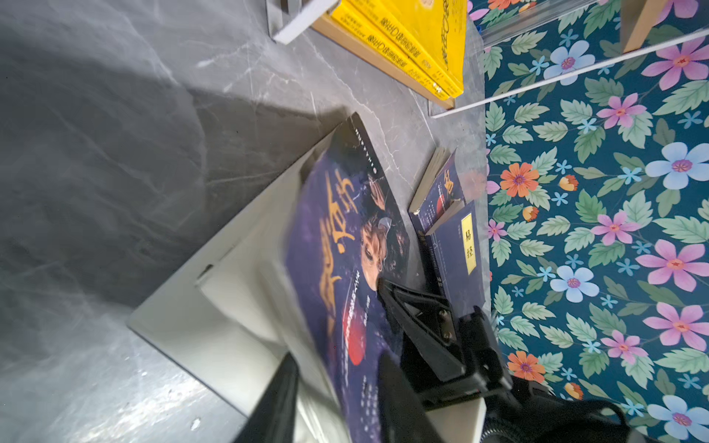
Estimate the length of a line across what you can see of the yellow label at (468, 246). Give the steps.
Real size ≈ 9.0 cm
Opposite edges: (465, 216), (472, 270)
Apparent size = √((472 − 465)² + (270 − 216)²) = 54 px
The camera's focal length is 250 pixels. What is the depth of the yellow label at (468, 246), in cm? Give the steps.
Distance = focal length × real size ÷ apparent size = 250 × 9.0 ÷ 54 = 41.7 cm
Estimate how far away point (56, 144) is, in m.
0.10
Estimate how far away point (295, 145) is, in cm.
19.2
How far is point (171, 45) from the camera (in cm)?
13.2
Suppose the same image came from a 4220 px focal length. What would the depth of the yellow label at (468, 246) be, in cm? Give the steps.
Distance = focal length × real size ÷ apparent size = 4220 × 9.0 ÷ 54 = 703.3 cm
